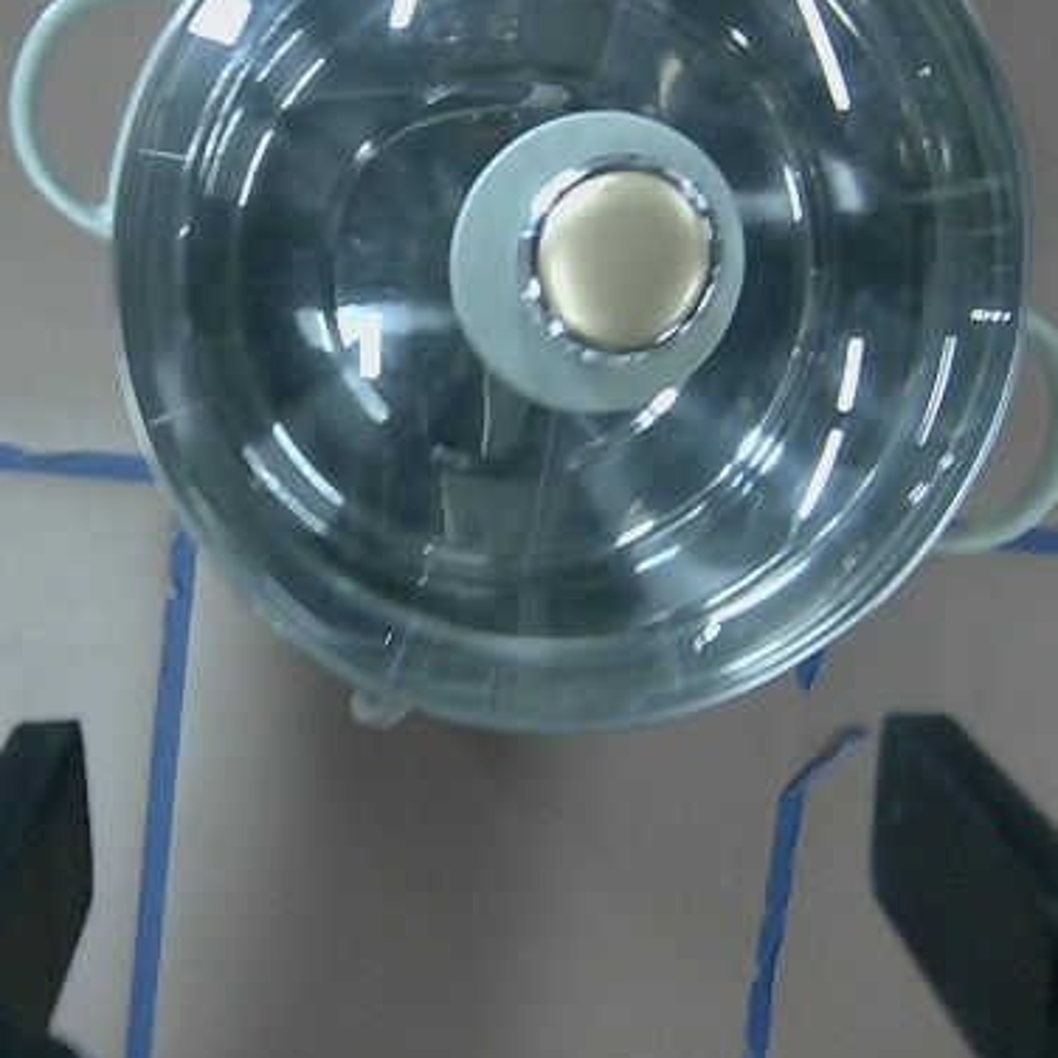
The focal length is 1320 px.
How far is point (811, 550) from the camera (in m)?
0.36
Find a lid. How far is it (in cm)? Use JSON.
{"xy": [569, 187], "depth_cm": 28.1}
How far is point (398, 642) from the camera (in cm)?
34.9
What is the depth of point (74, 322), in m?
0.47
